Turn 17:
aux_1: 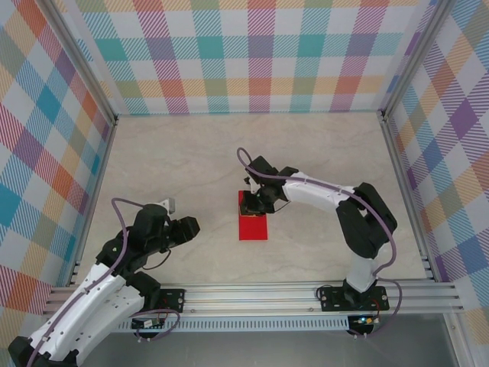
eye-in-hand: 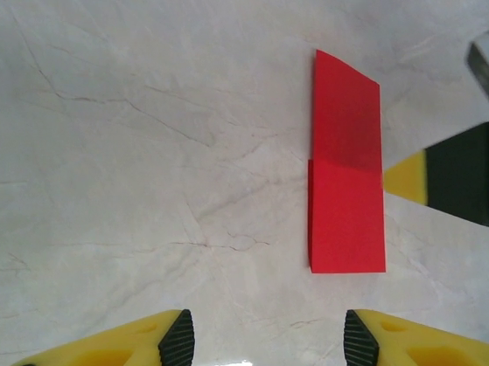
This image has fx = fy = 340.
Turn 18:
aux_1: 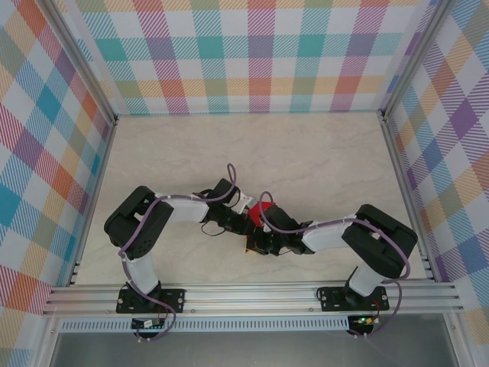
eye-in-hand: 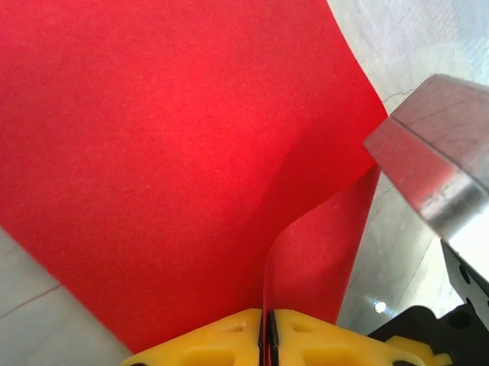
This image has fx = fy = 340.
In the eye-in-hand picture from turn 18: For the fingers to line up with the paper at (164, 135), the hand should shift 2 centimetres to the left.
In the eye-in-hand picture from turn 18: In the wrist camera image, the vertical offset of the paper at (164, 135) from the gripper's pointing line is 5 centimetres up.
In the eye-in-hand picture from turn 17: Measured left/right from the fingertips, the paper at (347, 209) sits 7 centimetres to the right.
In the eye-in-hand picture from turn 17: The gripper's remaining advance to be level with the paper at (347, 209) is 21 centimetres.
